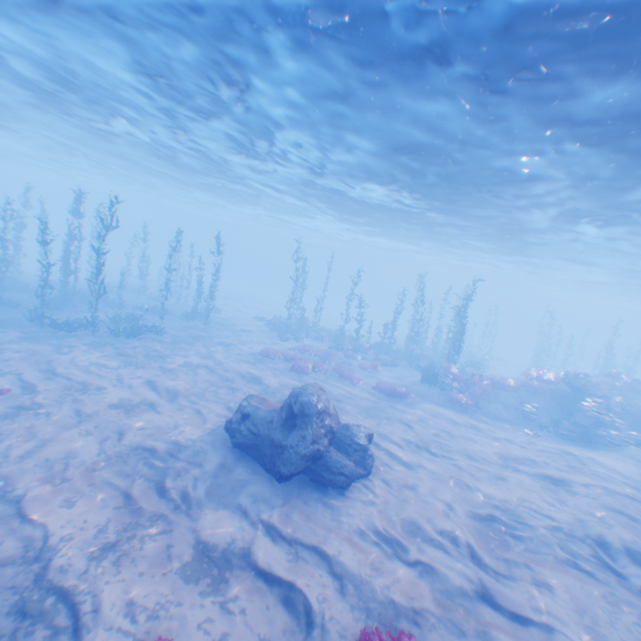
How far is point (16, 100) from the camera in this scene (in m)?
20.2

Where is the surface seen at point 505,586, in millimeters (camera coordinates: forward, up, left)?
(7301, -6057, -4209)

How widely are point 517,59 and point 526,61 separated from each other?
0.24 meters

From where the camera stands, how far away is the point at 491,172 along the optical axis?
604 inches

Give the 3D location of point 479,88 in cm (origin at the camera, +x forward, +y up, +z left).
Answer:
(959, 694, -475)

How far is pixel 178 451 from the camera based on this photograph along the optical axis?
33.1 feet

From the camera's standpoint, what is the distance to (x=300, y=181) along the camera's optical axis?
80.6 feet

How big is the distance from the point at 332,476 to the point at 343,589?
129 inches

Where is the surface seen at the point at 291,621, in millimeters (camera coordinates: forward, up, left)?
(5977, -5612, 532)

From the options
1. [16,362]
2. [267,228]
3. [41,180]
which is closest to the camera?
[16,362]

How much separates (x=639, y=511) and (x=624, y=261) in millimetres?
25918

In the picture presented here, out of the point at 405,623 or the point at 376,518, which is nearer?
the point at 405,623

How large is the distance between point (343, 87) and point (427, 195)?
38.8 feet

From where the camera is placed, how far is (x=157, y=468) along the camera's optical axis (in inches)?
360

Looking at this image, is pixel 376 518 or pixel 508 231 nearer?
pixel 376 518

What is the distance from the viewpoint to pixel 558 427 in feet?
61.0

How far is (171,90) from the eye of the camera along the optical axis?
14.1 meters

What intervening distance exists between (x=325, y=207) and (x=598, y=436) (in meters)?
27.5

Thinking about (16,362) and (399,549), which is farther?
(16,362)

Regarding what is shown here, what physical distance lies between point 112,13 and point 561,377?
93.9 ft

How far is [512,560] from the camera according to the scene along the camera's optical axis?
809cm

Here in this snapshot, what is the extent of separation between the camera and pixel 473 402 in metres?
20.0

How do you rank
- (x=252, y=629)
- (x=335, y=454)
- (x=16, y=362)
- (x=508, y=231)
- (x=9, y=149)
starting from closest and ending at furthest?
(x=252, y=629) < (x=335, y=454) < (x=16, y=362) < (x=508, y=231) < (x=9, y=149)
